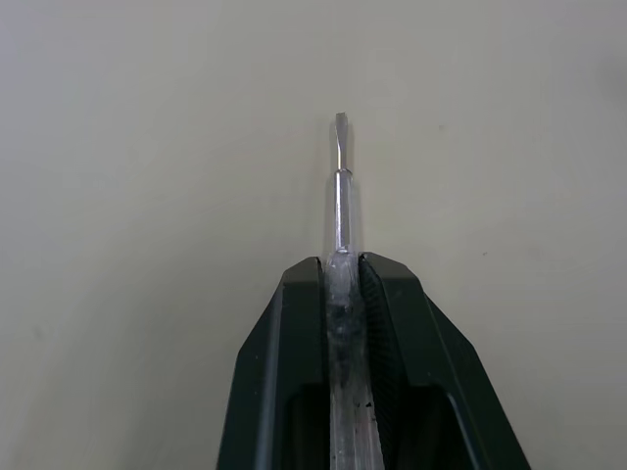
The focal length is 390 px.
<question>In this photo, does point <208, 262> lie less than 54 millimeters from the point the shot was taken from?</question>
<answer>no</answer>
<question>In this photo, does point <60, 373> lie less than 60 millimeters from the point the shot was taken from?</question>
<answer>no</answer>
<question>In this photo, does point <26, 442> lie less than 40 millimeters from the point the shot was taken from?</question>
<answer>no</answer>
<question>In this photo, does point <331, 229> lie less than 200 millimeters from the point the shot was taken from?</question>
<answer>yes</answer>
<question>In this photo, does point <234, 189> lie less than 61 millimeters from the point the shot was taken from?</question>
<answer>no</answer>
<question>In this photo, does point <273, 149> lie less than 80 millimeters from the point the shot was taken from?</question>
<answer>no</answer>
